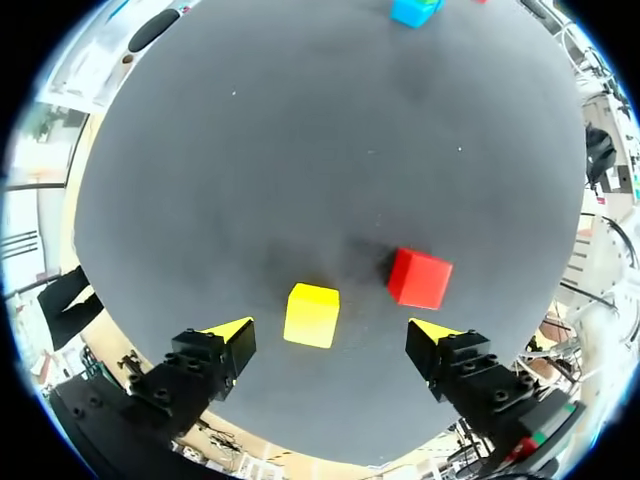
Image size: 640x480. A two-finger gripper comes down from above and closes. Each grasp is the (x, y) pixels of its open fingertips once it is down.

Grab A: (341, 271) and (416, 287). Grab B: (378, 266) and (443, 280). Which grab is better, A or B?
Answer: B

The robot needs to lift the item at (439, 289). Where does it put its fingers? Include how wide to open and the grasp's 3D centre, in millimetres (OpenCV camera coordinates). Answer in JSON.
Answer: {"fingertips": [[377, 321], [446, 226]], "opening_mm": 83, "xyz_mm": [58, 21, 136]}

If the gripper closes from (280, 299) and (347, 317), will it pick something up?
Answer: Yes

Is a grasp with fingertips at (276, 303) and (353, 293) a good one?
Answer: Yes

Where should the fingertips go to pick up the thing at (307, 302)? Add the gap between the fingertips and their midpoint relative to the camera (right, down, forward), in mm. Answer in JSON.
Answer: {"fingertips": [[277, 300], [350, 315]], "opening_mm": 52, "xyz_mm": [-11, 44, 140]}

